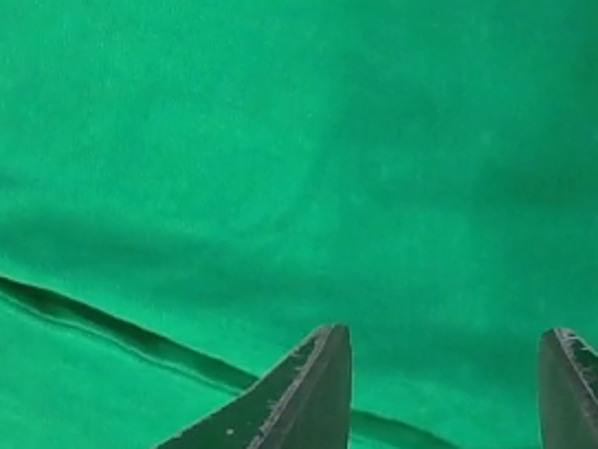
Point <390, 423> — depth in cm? Approx. 20.9 centimetres.
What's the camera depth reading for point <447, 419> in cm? Approx. 20.1 centimetres.
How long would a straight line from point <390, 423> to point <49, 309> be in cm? Approx. 11.2 centimetres.
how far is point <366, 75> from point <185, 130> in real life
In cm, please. Approx. 5.5 centimetres.
